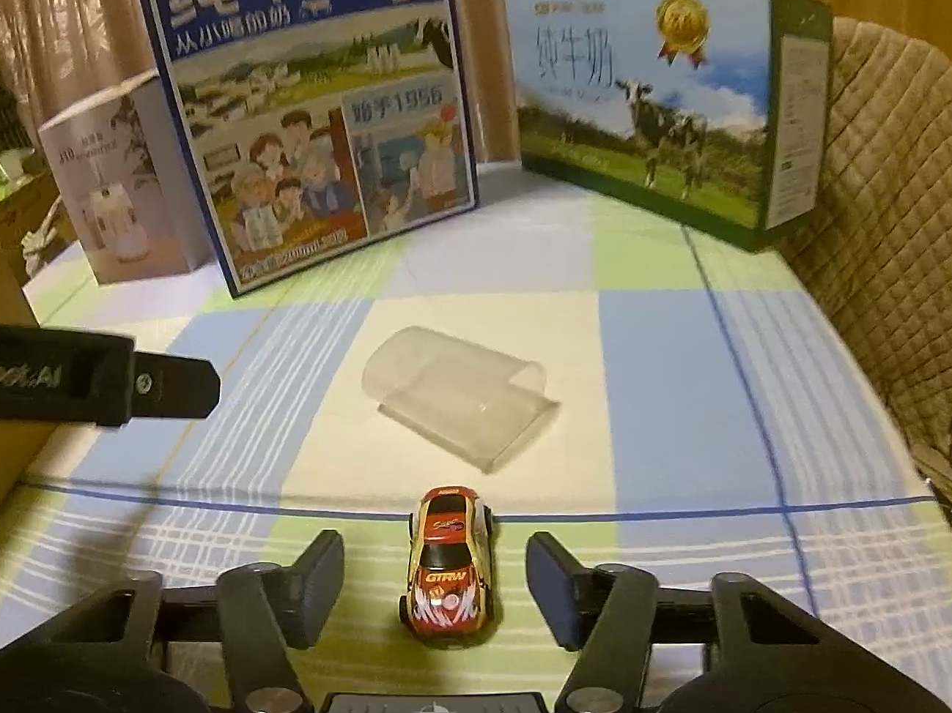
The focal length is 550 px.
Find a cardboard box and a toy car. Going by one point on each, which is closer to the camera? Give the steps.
Cardboard box: pixel (676, 96), depth ≈ 32.6 cm
Toy car: pixel (448, 578), depth ≈ 17.9 cm
Compare the depths: 17.9 < 32.6
Closer: toy car
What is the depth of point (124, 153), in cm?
36.8
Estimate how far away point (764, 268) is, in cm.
32.9
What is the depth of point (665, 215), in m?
0.398
